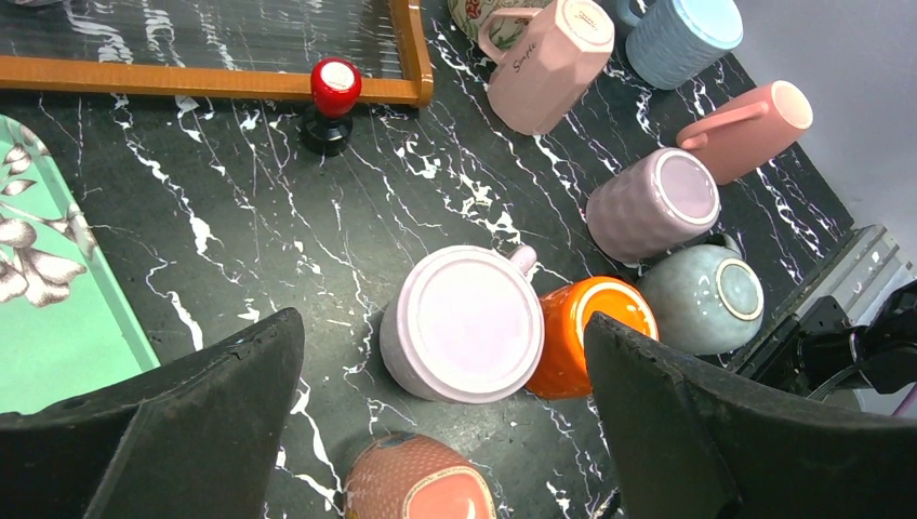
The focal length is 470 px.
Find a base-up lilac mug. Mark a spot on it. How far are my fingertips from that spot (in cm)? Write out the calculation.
Where the fingertips would meet: pixel (442, 319), depth: about 14.9 cm
Base-up lilac mug: pixel (463, 319), depth: about 29.5 cm
Ahead = object depth - fingertip depth = 29.5 - 14.9 = 14.6 cm
Right of the fingertips: about 1.1 cm
Down from the fingertips: about 1.7 cm
Total distance = sqrt(ahead^2 + right^2 + down^2) = sqrt(14.6^2 + 1.1^2 + 1.7^2) = 14.7 cm
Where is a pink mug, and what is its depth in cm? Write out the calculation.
Position in the image: (759, 123)
Edge pixels: (730, 100), (765, 161)
Apparent size = sqrt((765 - 730)^2 + (161 - 100)^2) = 70 px
Actual size: about 7.7 cm
Depth = focal length * actual size / apparent size = 470 * 7.7 / 70 = 51.7 cm
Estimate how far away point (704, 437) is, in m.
0.080
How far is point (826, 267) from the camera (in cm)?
58.2
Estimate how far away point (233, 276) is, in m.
0.332
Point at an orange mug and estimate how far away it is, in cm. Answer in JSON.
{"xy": [602, 294], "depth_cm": 33.7}
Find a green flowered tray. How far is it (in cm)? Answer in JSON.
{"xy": [75, 346], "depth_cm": 28.3}
